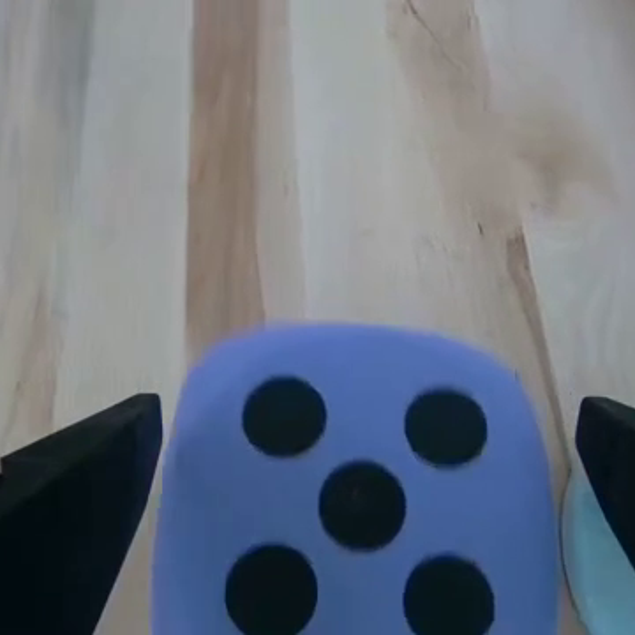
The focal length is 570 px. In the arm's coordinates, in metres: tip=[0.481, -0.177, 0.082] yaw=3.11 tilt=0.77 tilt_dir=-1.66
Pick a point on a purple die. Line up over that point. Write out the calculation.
Purple die: at (358, 521)
Going straight down, the gripper lands at: (369, 426)
Gap right in the image ~ -0.002 m
Gap up in the image ~ -0.018 m
Image right, in the arm's axes = (cos(yaw), sin(yaw)) = (cos(3.11), sin(3.11)) = (-1.000, 0.032)
Image up, in the arm's axes = (-sin(yaw), cos(yaw)) = (-0.032, -1.000)
Move = gap right * image right + gap up * image up = -0.002 * (-1.000, 0.032) + (-0.018) * (-0.032, -1.000) = (0.003, 0.018) m
Target = tip + move = (0.481, -0.177) + (0.003, 0.018) = (0.484, -0.159) m
Distance to move = sqrt(0.003**2 + 0.018**2) = 0.018 m
Already lined up (within 0.02 m)? 0.018 < 0.02, so yes
